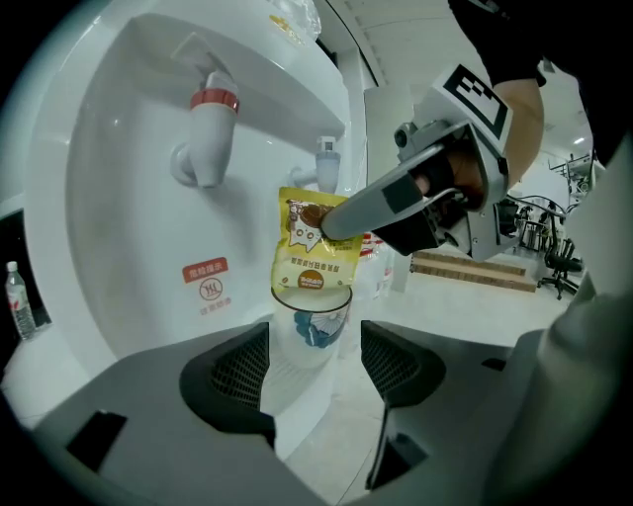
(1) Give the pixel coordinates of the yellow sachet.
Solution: 315,256
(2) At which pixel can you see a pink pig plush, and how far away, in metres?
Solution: I don't see any pink pig plush in this image.
